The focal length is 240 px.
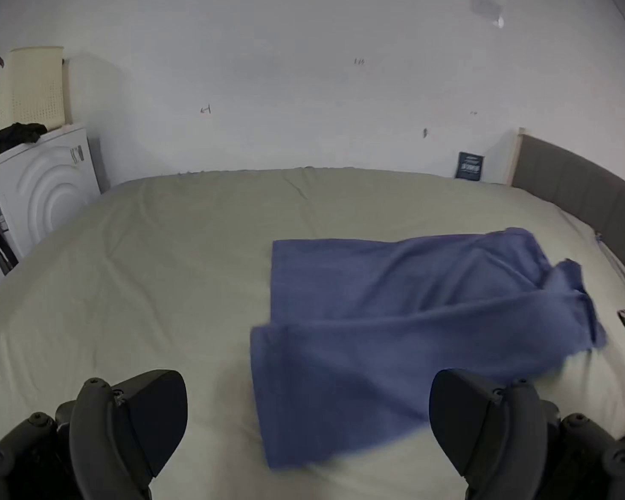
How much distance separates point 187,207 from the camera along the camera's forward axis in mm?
579

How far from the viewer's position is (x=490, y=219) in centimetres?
59.1

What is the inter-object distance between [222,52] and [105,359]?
1.09 meters

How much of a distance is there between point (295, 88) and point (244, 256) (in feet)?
2.67

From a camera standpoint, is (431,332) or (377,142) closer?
(431,332)

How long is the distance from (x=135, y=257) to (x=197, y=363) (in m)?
0.29

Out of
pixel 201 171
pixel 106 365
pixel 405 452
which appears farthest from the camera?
pixel 201 171

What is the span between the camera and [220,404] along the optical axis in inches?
7.74

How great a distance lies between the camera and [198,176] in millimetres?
842

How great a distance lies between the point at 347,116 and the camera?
3.053ft

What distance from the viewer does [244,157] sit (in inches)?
39.15

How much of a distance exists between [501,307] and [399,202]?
424 mm

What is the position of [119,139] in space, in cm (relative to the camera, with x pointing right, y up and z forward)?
(-94.4, 55.6, 86.1)

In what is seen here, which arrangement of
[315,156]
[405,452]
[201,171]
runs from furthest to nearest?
[315,156] > [201,171] > [405,452]

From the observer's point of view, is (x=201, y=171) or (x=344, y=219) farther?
(x=201, y=171)

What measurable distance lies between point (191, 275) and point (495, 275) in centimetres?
53.3

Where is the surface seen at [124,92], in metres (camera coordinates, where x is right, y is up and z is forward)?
(-0.870, 0.749, 0.743)

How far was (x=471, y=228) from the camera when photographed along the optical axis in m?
0.53

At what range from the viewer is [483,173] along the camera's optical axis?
1.09m

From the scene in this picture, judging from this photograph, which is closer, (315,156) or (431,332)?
(431,332)

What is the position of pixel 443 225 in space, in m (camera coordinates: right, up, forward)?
(0.317, 0.062, 0.534)

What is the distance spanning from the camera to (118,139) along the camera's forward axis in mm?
861

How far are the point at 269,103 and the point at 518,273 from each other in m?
1.01
